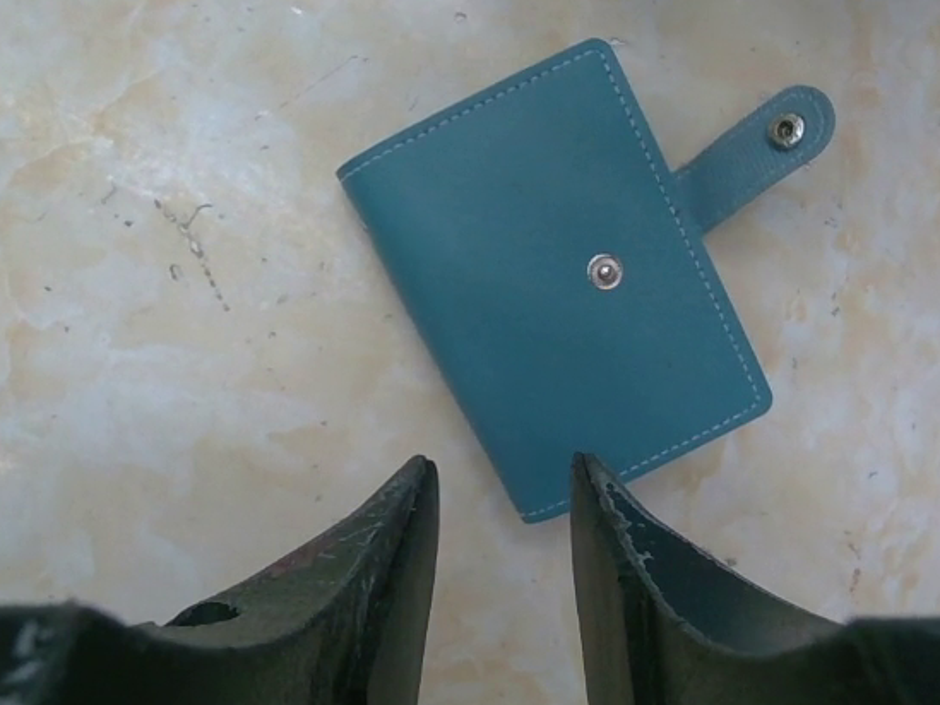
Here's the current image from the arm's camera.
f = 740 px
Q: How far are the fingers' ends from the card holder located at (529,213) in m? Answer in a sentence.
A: The distance from the fingertips to the card holder is 0.068 m.
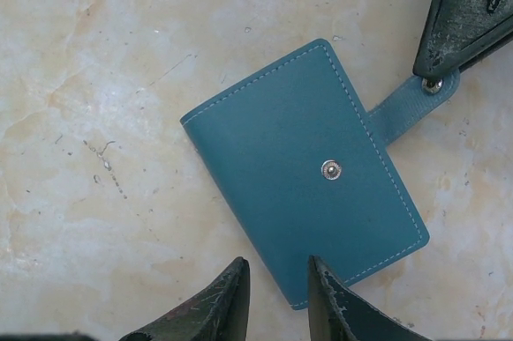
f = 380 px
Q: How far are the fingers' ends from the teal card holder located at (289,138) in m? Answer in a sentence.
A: The distance from the fingertips to the teal card holder is 0.056 m.
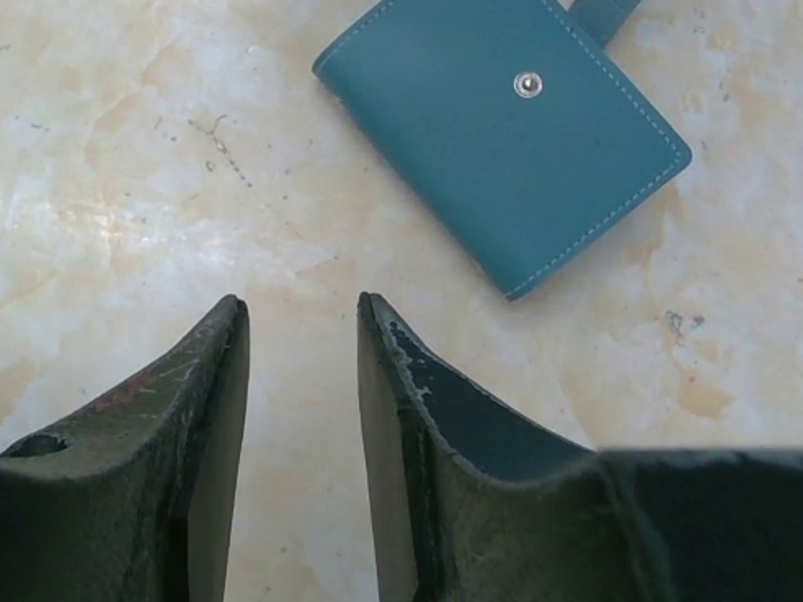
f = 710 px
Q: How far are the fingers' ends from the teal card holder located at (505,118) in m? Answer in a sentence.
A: The distance from the fingertips to the teal card holder is 0.115 m.
